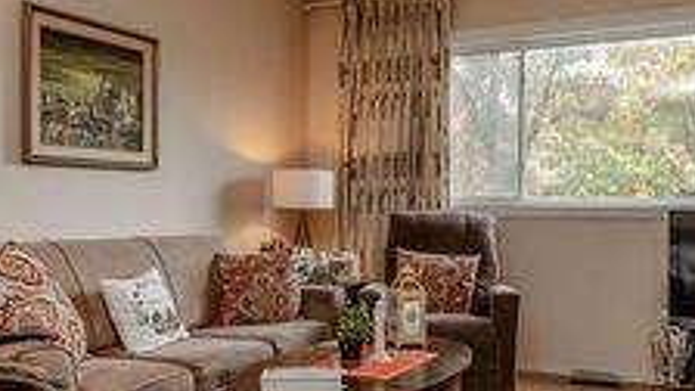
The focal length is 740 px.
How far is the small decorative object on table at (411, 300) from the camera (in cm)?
306.2
